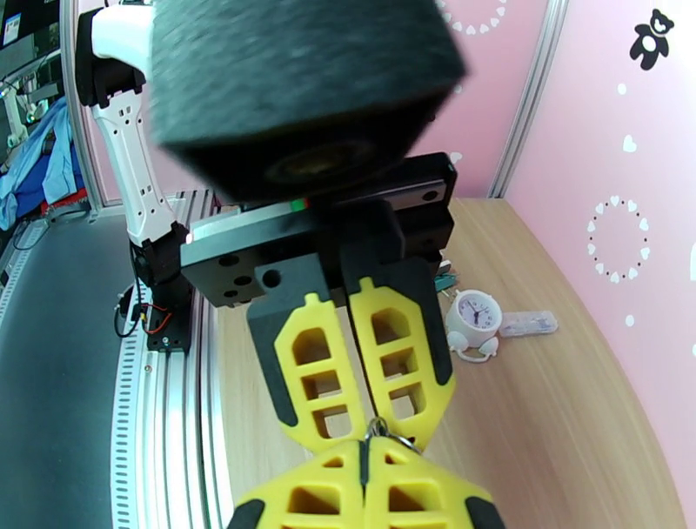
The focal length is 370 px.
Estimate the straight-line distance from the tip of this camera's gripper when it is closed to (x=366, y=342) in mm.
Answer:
35

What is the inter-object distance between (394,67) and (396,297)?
79 millimetres

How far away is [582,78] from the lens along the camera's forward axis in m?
0.606

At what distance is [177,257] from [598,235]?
2.508 feet

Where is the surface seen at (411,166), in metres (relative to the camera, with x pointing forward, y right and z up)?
(0.128, 0.018, 0.039)

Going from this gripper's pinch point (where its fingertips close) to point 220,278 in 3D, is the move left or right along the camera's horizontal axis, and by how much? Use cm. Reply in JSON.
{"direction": "left", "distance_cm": 5.3}

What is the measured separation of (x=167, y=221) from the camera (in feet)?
1.363

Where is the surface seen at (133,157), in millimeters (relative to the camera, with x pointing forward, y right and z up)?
(348, -268, 136)

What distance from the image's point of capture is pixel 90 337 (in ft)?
1.462

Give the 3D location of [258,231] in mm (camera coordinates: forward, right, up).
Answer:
(120, -35, 14)

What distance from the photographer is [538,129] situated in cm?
78.4

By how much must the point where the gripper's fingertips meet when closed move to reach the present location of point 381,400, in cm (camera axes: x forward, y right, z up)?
(1.8, 0.4, 1.0)

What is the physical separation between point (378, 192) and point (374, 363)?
5.8 cm

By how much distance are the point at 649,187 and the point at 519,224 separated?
1.217 feet

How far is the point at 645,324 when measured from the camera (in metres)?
0.513

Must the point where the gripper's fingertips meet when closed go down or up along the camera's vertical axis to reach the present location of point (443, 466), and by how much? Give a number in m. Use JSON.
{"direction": "down", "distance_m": 0.198}

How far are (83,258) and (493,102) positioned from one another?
979 millimetres

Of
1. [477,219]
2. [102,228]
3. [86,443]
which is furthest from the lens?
[477,219]

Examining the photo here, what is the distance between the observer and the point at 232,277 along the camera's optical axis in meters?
0.125

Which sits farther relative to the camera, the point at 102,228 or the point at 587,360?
the point at 102,228

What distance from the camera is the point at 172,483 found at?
1.108 feet

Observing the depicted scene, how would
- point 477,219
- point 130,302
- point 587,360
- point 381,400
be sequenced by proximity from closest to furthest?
point 381,400 < point 130,302 < point 587,360 < point 477,219

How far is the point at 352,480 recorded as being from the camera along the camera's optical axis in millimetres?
70

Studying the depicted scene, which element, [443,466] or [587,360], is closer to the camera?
[443,466]

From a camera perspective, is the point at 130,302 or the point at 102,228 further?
the point at 102,228

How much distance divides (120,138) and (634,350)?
34.80 inches

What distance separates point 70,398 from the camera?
36.7 centimetres
